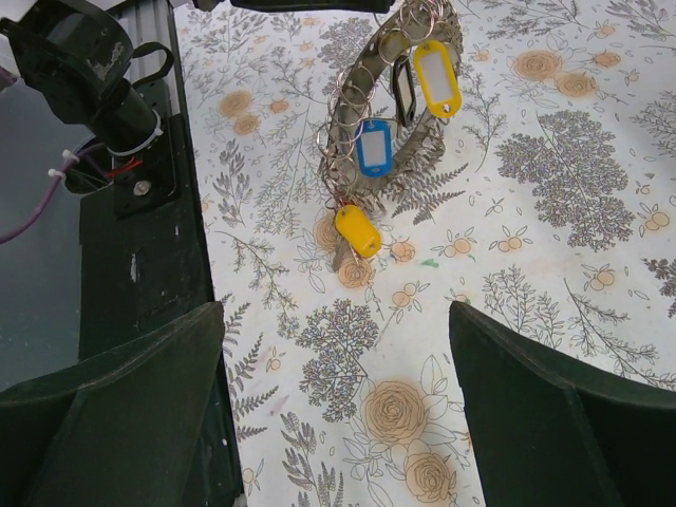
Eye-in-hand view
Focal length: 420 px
> How far back from the point at [543, 311] is the point at [74, 156] along the optical axis? In inches, please.
~8.0 inches
> camera to the point at [180, 339] distance pls
In inches, please.
~4.3 inches
> As seen in the photo, which lies farther from the camera: the point at [388, 74] or the point at [632, 184]?
the point at [388, 74]
> Depth estimate for the point at [315, 484], please. In inches, please.
~10.1 inches
> Please estimate how far the point at [632, 184] lies from the point at [180, 339]. In inches, please.
~12.8 inches
> Estimate depth: the point at [596, 418]. In inches, please.
~2.5 inches
